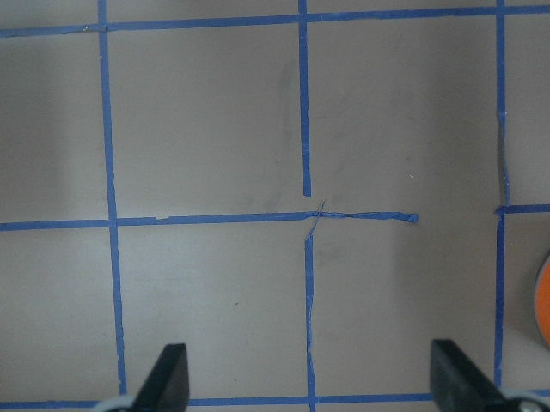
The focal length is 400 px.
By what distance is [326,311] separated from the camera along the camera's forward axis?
1.640 feet

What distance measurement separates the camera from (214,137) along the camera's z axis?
1.612 ft

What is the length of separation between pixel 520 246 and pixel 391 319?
182mm

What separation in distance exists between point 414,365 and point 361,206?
0.695 ft

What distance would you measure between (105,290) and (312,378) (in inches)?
11.22

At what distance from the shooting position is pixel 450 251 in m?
0.492

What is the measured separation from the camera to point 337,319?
0.500 m

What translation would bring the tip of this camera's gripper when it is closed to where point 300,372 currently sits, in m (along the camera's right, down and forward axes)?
(0.019, 0.152, 0.345)

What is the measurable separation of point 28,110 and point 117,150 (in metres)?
0.122

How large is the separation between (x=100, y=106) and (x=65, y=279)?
0.733 ft

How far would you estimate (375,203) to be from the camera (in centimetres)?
49.1

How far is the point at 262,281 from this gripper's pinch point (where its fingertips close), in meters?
0.342

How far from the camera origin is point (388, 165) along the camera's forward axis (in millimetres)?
488

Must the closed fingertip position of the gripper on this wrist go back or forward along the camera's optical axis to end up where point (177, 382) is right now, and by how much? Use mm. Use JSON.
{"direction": "back", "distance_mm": 29}

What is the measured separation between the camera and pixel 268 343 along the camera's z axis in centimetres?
50.4

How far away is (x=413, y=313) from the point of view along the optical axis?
49.7 cm

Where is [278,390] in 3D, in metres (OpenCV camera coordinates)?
(0.004, 0.234, 0.507)

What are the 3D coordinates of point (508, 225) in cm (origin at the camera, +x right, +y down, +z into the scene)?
(28.5, 2.2, 48.8)

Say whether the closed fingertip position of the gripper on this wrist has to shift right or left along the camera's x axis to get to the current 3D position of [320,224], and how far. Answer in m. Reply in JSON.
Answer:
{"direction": "right", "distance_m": 0.042}

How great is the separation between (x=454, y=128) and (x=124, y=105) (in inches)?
15.92

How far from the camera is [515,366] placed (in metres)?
0.498

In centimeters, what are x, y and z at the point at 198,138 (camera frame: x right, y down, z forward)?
(-9.5, -8.5, 49.2)
